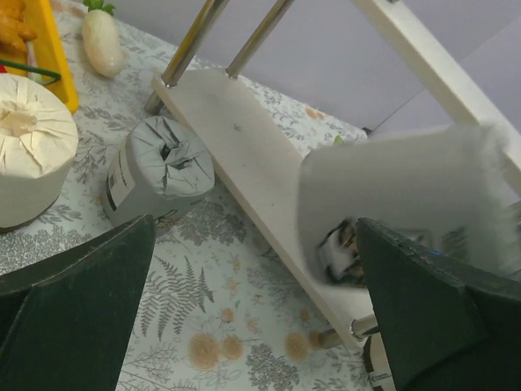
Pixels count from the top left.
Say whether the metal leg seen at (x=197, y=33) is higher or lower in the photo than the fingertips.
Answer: Higher.
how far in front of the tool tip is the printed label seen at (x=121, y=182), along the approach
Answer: 17 cm.
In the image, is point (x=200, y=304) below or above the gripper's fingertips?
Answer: Below.
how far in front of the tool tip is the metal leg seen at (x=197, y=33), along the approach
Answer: 37 cm.
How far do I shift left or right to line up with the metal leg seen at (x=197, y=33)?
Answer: Left: 8 cm.
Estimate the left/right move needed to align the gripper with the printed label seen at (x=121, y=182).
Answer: Left: 15 cm.
